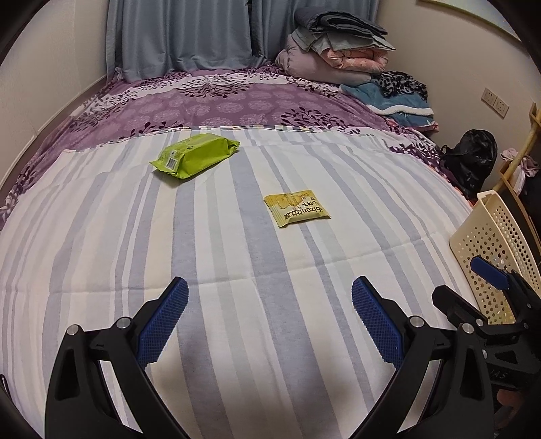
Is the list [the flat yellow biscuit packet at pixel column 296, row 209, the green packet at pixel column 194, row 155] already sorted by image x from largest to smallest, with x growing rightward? yes
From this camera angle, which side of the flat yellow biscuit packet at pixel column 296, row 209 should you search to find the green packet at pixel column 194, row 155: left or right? left
